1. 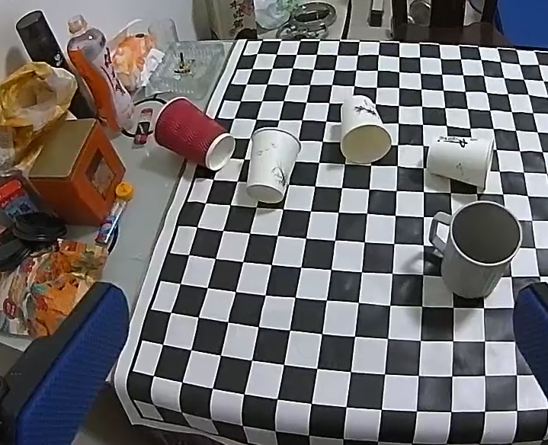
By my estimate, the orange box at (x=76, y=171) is 59.3cm from the camera.
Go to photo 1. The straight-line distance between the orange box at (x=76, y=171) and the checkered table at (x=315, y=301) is 35.3cm.
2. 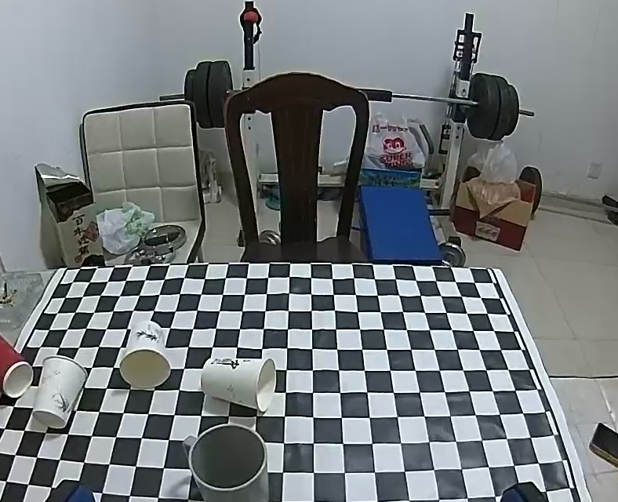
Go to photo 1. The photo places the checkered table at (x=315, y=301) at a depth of 55.3cm.
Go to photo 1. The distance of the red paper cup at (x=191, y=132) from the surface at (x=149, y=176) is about 10.9cm.
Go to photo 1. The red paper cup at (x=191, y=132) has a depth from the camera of 66.0cm.
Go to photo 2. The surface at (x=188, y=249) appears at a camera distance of 145.5cm.
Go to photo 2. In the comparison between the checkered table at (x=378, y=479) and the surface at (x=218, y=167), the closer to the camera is the checkered table at (x=378, y=479).
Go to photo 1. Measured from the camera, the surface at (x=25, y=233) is 61.3cm away.
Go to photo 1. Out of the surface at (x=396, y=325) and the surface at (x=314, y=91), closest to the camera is the surface at (x=396, y=325).
